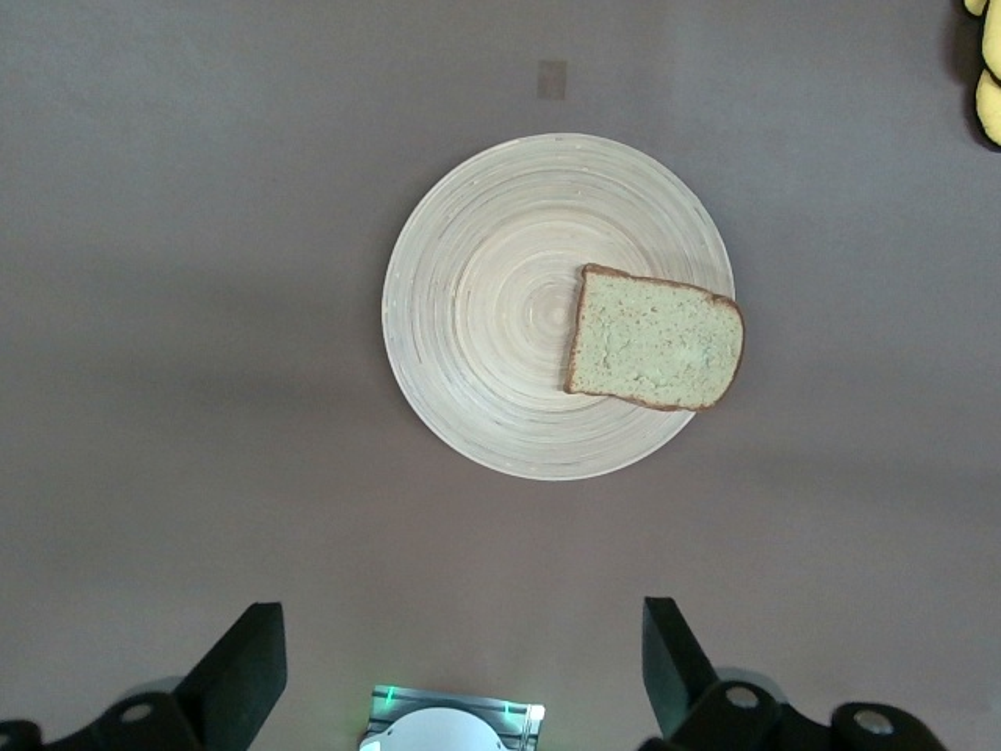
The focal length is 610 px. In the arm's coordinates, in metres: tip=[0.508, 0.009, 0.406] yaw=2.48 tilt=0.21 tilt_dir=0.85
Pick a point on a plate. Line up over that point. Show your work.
Plate: pixel (484, 313)
Where the gripper would land: (498, 318)
Error right in the image: about -0.013 m
Error up in the image: about 0.005 m
Image right, in the arm's axes = (cos(yaw), sin(yaw)) = (cos(2.48), sin(2.48)) = (-0.789, 0.614)
Image up, in the arm's axes = (-sin(yaw), cos(yaw)) = (-0.614, -0.789)
Move = error right * image right + error up * image up = -0.013 * (-0.789, 0.614) + 0.005 * (-0.614, -0.789) = (0.007, -0.012) m
New position = tip + move = (0.508, 0.009) + (0.007, -0.012) = (0.515, -0.003) m
Length of the move = sqrt(0.007^2 + (-0.012)^2) = 0.014 m
Lined up before the move (within 0.02 m)? 0.014 < 0.02, so yes
